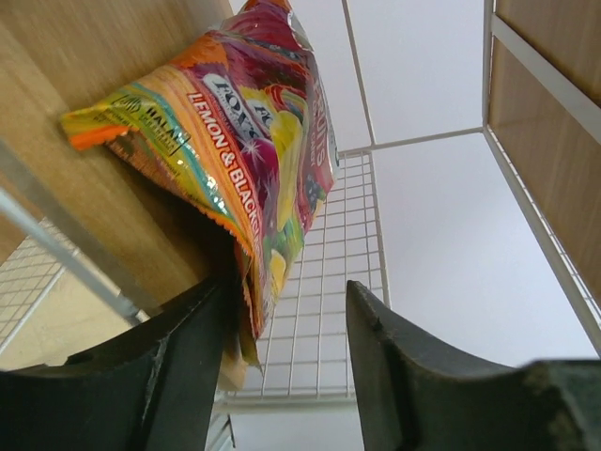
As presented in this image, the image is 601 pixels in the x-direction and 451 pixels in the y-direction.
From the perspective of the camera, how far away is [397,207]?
1.676 ft

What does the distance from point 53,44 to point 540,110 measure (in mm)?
199

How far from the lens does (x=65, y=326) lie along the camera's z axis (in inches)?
14.12

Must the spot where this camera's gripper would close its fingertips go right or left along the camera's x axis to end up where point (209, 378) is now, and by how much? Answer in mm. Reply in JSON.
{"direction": "left", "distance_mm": 24}

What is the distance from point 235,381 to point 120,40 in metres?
0.139

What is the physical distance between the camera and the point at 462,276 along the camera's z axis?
0.499 m

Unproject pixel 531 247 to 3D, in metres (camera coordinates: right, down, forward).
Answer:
(0.297, 0.025, 0.477)

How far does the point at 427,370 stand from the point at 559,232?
6.22 inches

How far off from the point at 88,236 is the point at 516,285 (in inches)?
20.55

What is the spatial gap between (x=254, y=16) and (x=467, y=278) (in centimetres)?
44.4

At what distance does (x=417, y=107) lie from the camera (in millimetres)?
492

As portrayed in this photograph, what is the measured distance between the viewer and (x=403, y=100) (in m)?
0.495

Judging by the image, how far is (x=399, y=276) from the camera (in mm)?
520

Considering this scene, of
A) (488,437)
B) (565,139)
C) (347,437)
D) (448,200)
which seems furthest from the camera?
(347,437)

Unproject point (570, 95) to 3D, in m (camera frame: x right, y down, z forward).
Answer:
(0.105, -0.053, 0.144)

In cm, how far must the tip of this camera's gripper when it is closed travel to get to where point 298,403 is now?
5.5

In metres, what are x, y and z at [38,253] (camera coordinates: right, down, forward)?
(-0.232, 0.021, 0.313)

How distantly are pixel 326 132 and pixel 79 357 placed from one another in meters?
0.150

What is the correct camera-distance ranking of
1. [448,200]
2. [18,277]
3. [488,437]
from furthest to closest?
[448,200], [18,277], [488,437]

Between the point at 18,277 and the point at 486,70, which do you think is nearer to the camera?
the point at 486,70

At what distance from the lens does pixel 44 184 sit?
89 millimetres

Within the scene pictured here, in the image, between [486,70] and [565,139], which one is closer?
[565,139]

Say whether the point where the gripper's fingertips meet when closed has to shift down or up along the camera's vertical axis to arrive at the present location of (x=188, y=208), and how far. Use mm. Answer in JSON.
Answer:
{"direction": "up", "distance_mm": 32}

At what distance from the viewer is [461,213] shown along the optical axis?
488mm

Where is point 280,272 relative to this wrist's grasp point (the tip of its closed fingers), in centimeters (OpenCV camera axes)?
(-0.3, -0.5, 1.3)

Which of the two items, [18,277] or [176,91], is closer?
[176,91]

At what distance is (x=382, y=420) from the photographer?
0.280 ft
